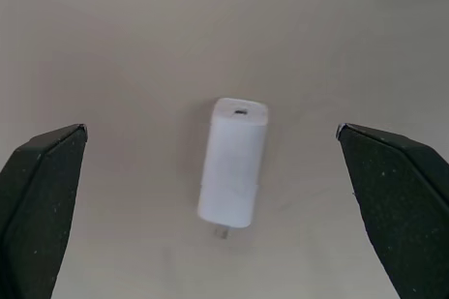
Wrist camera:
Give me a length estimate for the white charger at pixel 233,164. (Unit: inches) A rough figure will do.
2
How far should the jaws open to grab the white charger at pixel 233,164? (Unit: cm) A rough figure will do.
2
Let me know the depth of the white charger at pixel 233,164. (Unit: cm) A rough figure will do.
14
